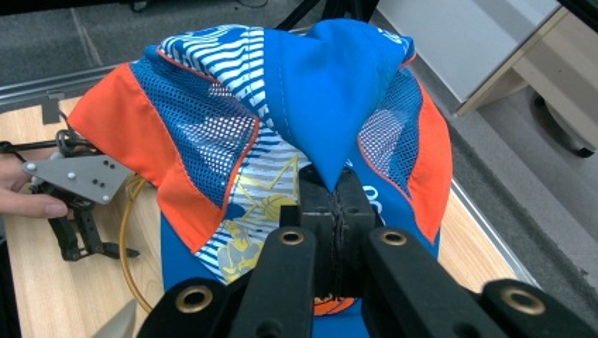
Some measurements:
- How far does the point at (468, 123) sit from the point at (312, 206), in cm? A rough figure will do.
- 164 centimetres
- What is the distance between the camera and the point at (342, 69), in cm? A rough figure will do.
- 11 centimetres
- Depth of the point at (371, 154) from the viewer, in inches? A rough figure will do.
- 5 inches
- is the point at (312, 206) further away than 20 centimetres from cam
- no
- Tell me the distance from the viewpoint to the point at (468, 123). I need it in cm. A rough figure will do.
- 148 centimetres
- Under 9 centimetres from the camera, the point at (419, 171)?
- no
